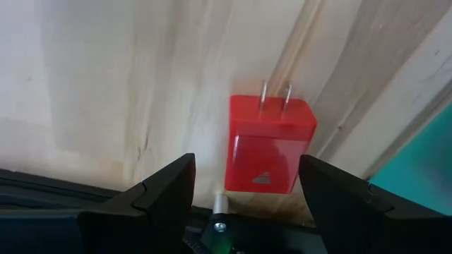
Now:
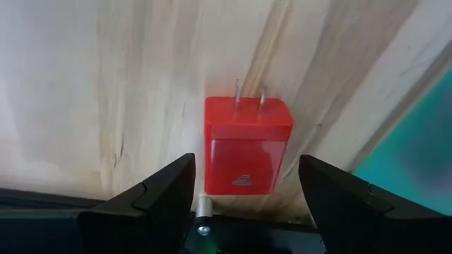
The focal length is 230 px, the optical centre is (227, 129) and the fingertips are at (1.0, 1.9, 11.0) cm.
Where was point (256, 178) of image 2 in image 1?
[275, 177]
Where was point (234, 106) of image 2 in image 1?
[260, 105]
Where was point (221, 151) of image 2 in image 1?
[243, 147]
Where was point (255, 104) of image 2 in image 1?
[279, 103]
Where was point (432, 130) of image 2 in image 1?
out of view
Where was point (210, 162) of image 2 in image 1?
[232, 158]
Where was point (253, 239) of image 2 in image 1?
[267, 239]
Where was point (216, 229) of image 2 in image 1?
[231, 227]
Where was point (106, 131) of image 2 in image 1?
[133, 126]
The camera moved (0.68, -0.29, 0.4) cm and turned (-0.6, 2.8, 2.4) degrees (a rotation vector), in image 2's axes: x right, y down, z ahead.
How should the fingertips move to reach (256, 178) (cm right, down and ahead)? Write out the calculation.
Same point in image 1: (275, 177)
Lens distortion: small
Corrected for the turn = (275, 177) rotated by (0.6, -2.8, -2.4) degrees = (265, 172)
Disparity in x = 265 - 256 = 9 px, too small to triangulate
Depth ~ 13.9 cm
Right of the camera = (x - centre x) * depth / focal length = (256 - 227) * 13.9 / 230 = 1.8 cm
Down from the camera = (y - centre y) * depth / focal length = (178 - 129) * 13.9 / 230 = 3.0 cm
Offset = (right, down, depth) - fingertips = (1.8, 3.0, 13.9) - (1.0, 1.9, 11.0) = (0.8, 1.1, 2.9) cm
If I closed now, would that point be between the fingertips? no
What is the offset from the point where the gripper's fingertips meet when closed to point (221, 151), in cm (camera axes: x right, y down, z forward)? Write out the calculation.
Same point in image 1: (243, 147)
Lens distortion: small, but the parallax is too slight for a reliable depth
Depth ~ 12.6 cm
Right of the camera = (x - centre x) * depth / focal length = (221 - 227) * 12.6 / 230 = -0.3 cm
Down from the camera = (y - centre y) * depth / focal length = (151 - 129) * 12.6 / 230 = 1.2 cm
Offset = (right, down, depth) - fingertips = (-0.3, 1.2, 12.6) - (1.0, 1.9, 11.0) = (-1.3, -0.7, 1.6) cm
If I closed now, would that point be between the fingertips? no
